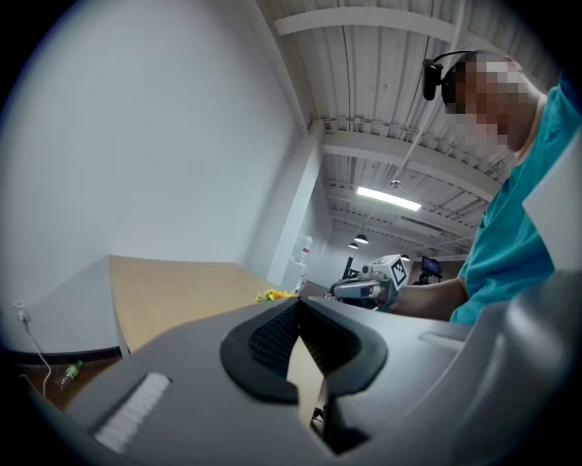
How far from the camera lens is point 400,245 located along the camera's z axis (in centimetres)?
392.2

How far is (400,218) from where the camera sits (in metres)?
3.221

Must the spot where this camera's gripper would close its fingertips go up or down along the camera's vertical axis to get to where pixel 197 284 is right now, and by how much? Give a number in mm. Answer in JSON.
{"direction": "down", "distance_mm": 214}

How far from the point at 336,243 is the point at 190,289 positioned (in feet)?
14.754

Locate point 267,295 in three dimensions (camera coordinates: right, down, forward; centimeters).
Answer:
(-10.3, 26.5, 55.0)

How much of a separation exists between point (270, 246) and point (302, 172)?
93.9 centimetres

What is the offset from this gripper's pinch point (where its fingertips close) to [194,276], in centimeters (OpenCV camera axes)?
(-56.8, 19.4, 56.0)

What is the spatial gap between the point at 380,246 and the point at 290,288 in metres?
3.648

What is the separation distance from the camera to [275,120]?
3.766 feet

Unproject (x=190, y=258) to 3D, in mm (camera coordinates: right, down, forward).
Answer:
(-713, 175, 829)

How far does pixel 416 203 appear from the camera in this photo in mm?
1766

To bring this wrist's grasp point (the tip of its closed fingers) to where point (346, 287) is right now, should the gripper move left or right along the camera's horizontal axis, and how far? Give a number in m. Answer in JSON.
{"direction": "right", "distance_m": 0.100}

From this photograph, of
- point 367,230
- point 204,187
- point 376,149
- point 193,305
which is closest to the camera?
point 193,305

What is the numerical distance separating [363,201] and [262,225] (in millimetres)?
2885

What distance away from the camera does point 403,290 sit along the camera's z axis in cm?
26.6

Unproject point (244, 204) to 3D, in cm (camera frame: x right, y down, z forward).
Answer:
(-43.0, -25.8, 118.1)

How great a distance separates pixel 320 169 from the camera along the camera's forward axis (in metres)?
2.677

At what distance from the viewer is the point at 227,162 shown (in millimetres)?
886

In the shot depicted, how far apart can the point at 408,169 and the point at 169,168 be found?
3.053 metres

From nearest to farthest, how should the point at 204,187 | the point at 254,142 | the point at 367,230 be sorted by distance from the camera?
the point at 204,187 → the point at 254,142 → the point at 367,230

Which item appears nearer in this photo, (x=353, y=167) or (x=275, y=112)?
(x=275, y=112)

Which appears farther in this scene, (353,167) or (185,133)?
(353,167)

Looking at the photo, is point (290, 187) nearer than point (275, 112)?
No

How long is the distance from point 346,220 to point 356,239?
0.703 metres

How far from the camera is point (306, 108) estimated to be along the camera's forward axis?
144.1 cm

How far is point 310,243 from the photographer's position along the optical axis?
7.176ft

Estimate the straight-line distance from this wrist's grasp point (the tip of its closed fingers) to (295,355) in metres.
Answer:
0.466
